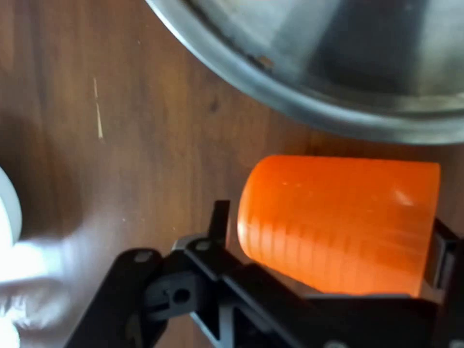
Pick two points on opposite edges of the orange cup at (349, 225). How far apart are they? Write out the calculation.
Physical size ≈ 9.4 cm
Endpoints: (237, 220), (451, 231)
Apparent size = √((451 − 237)² + (231 − 220)²) = 214 px
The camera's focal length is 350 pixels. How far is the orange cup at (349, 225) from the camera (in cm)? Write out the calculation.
Depth = focal length × physical size ÷ apparent size = 350 × 9.4 ÷ 214 = 15.4 cm
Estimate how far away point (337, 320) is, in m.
0.085
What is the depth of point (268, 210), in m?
0.171
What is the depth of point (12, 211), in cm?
26.8
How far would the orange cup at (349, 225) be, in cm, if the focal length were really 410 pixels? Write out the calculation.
Depth = focal length × physical size ÷ apparent size = 410 × 9.4 ÷ 214 = 18.0 cm
